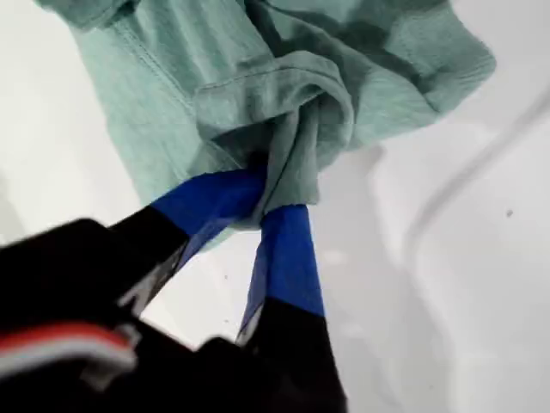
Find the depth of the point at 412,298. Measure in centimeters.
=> 19.0 centimetres
